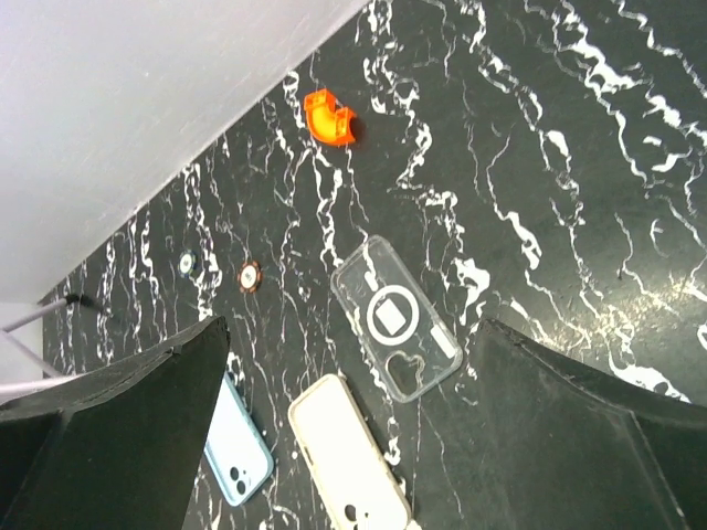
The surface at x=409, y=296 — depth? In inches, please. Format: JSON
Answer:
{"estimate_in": 15.9}
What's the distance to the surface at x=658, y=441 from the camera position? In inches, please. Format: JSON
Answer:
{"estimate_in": 2.4}
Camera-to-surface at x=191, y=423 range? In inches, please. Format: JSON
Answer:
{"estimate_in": 4.6}
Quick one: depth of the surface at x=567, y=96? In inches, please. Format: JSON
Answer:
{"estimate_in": 14.0}
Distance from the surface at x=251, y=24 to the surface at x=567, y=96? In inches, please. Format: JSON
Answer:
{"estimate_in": 13.7}
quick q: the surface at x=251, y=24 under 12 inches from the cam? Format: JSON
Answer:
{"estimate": false}
